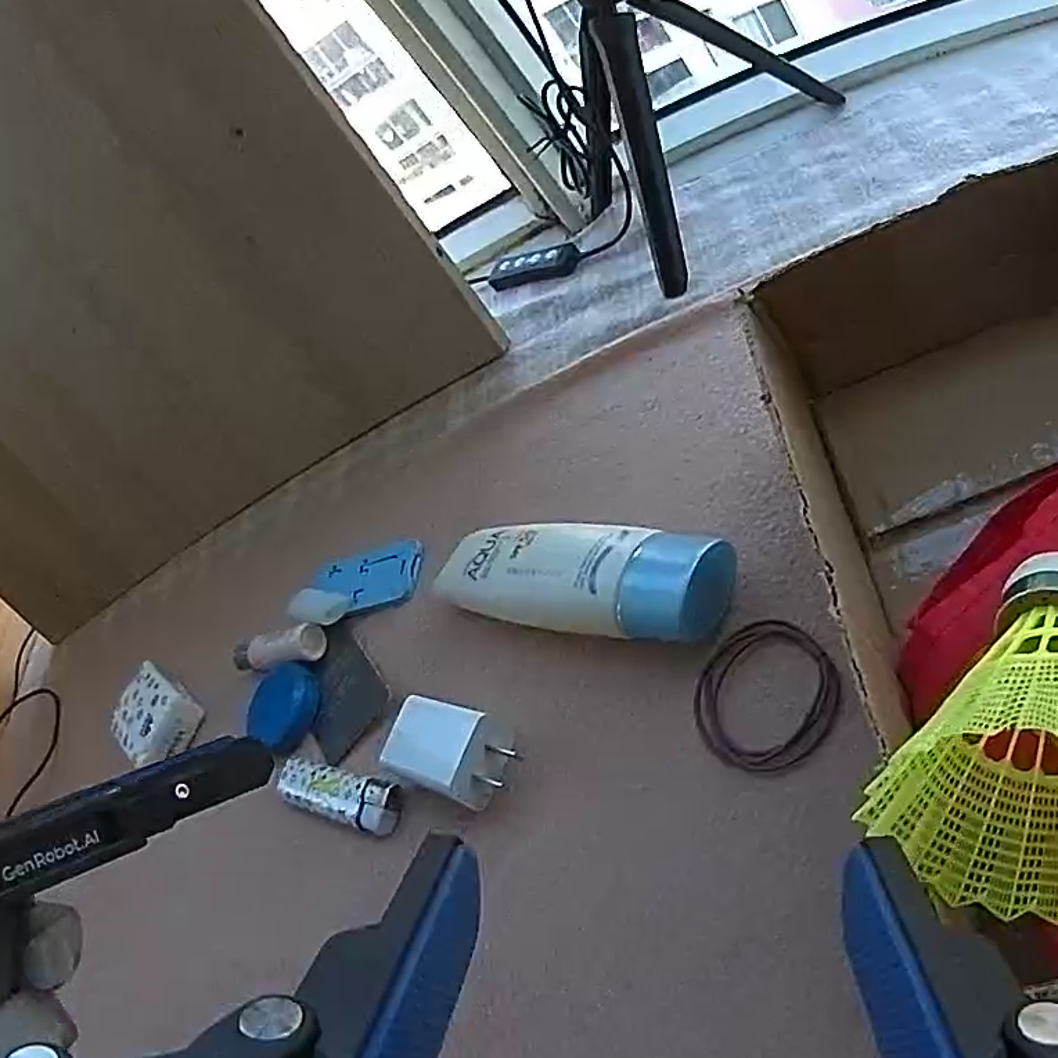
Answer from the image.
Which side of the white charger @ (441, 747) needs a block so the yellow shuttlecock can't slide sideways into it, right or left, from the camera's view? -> right
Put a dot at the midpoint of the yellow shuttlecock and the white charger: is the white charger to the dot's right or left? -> left
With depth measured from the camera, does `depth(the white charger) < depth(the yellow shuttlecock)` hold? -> no
